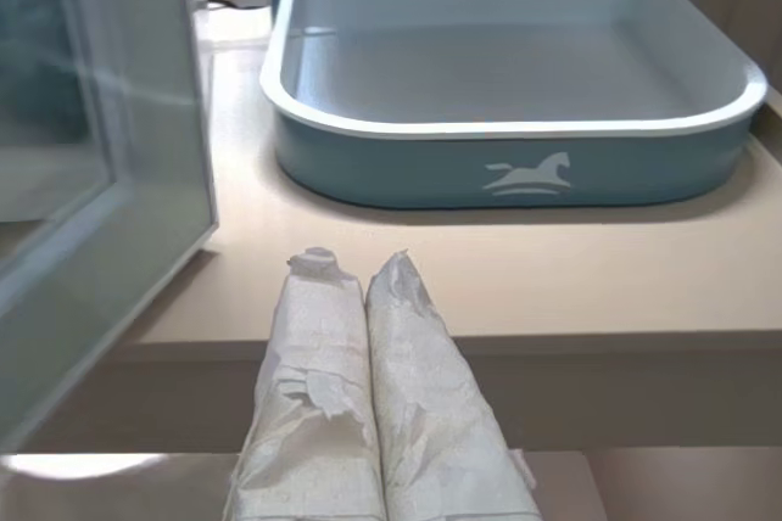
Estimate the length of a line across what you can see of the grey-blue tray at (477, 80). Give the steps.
Real size ≈ 34.3 cm
Opposite edges: (262, 85), (764, 75)
Apparent size = √((764 - 262)² + (85 - 75)²) = 502 px
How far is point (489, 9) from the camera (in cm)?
76.5
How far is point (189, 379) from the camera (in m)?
0.461
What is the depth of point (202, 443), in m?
0.502
